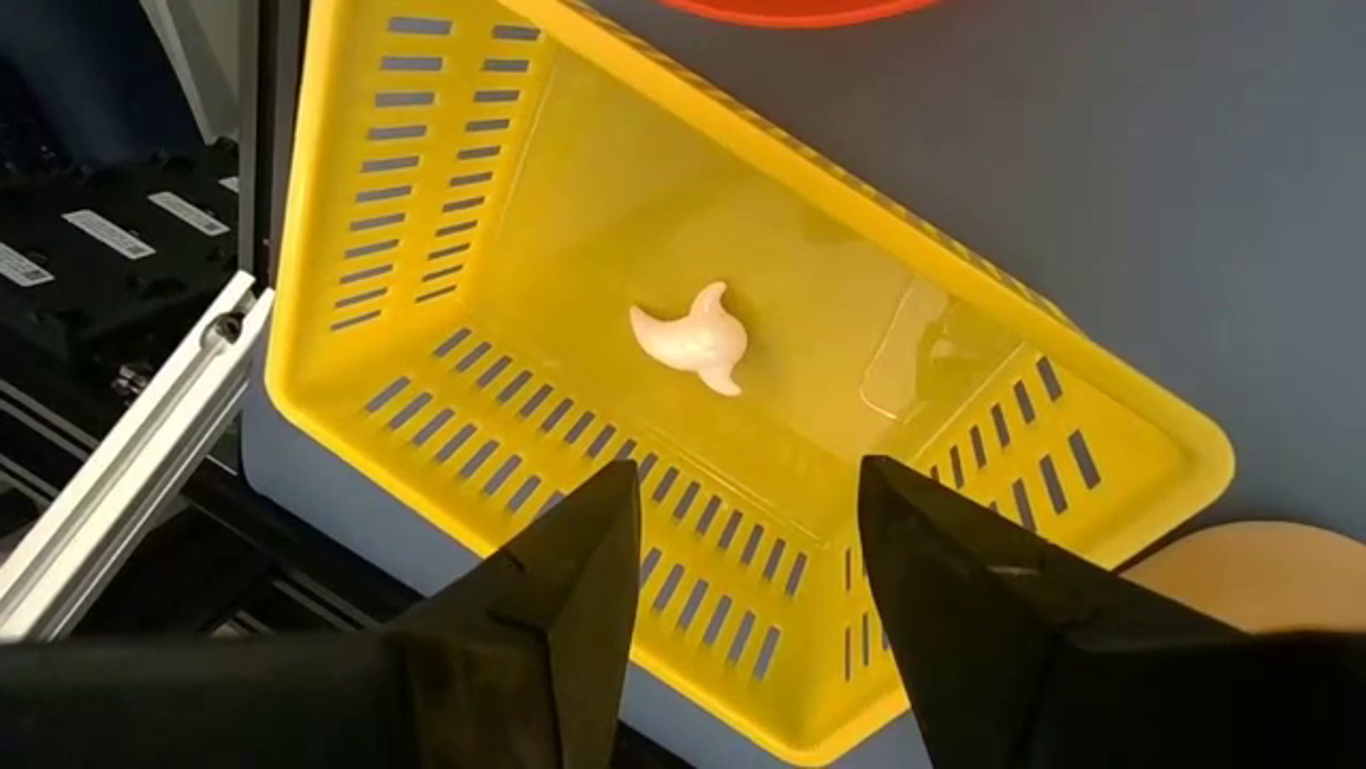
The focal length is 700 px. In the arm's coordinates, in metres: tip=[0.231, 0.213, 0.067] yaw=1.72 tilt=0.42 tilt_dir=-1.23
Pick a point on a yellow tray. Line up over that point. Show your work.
Yellow tray: pixel (406, 255)
Spot straight below the gripper: (837, 351)
Error right in the picture ≈ -0.095 m
Error up in the picture ≈ 0.021 m
Picture right, in the arm's axes = (cos(yaw), sin(yaw)) = (cos(1.72), sin(1.72)) = (-0.149, 0.989)
Picture up, in the arm's axes = (-sin(yaw), cos(yaw)) = (-0.989, -0.149)
Move = error right × picture right + error up × picture up = -0.095 × (-0.149, 0.989) + 0.021 × (-0.989, -0.149) = (-0.007, -0.097) m
Goal = tip + move = (0.231, 0.213) + (-0.007, -0.097) = (0.224, 0.116) m
Distance to move = √((-0.007)² + (-0.097)²) = 0.097 m
Lined up before moving (within 0.02 m)? 0.097 ≥ 0.02, so no
